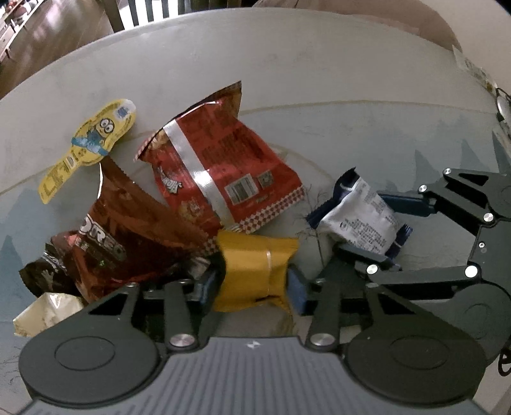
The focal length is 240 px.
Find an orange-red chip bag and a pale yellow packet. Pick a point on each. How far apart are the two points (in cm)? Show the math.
Orange-red chip bag: at (215, 170), depth ≈ 15.2 cm
Pale yellow packet: at (95, 139), depth ≈ 16.9 cm
Gap in the image plane ≈ 12.0 cm
Depth gap = 16.9 − 15.2 = 1.7 cm
Distance = √(gap in the image plane² + depth gap²) = √(12.0² + 1.7²) = 12.1 cm
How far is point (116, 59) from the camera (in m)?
0.20
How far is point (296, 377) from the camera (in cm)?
4.6
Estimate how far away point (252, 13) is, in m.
0.23
